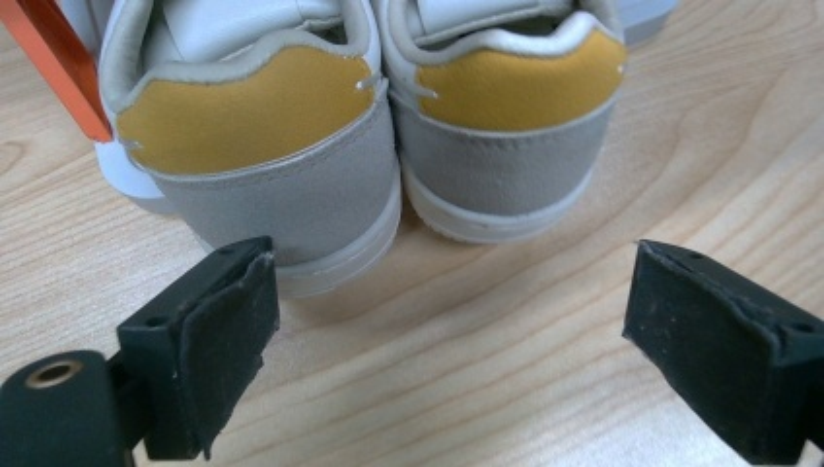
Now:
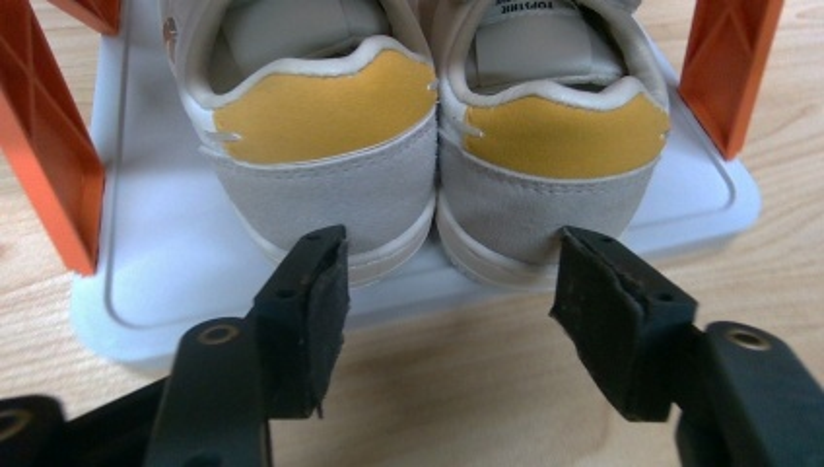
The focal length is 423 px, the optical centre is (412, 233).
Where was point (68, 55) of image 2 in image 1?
out of view
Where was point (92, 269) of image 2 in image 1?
[110, 137]
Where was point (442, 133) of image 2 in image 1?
moved
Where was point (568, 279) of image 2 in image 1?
on the gripper
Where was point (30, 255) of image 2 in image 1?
[50, 147]
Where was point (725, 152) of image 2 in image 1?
out of view
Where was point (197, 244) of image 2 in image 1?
hidden
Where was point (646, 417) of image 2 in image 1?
on the gripper
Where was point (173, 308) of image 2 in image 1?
hidden
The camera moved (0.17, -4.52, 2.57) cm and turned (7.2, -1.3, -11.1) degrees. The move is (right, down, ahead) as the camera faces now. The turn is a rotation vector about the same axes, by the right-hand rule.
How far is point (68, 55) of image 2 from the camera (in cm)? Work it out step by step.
In image 1: out of view, so can't triangulate
Depth ≈ 18.2 cm
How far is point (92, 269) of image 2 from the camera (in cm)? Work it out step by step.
In image 1: (110, 137)
Lens distortion: small
Without the rotation = (110, 137) rotated by (-7.2, 1.3, 11.1) degrees = (150, 140)
Disparity in y = 140 − 269 = -129 px
Pixels from centre = 140 − 233 = -93 px
Depth = (focal length × move down − pixels from centre × move ahead) ÷ disparity = (423 × (-4.52) − (-93) × 2.57) ÷ (-129) = (-1911.96 − (-239.01)) ÷ (-129) = -1672.95 ÷ (-129) = 13.0 cm
